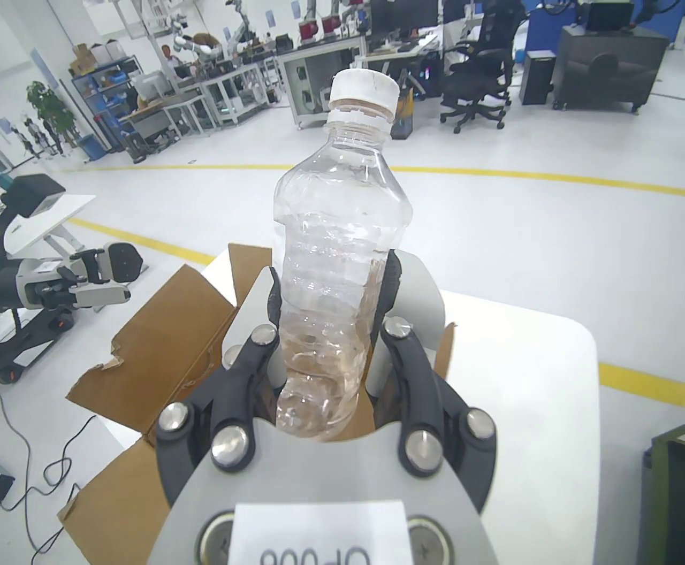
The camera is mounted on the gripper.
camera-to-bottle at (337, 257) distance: 0.10 metres
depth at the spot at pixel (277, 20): 4.20 metres
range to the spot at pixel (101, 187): 3.69 metres
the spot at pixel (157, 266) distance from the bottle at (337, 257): 2.34 metres
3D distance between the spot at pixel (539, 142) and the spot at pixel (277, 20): 4.78 metres
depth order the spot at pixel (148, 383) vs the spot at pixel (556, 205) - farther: the spot at pixel (556, 205)
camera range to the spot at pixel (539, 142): 2.13 metres
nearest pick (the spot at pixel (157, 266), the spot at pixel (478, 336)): the spot at pixel (478, 336)
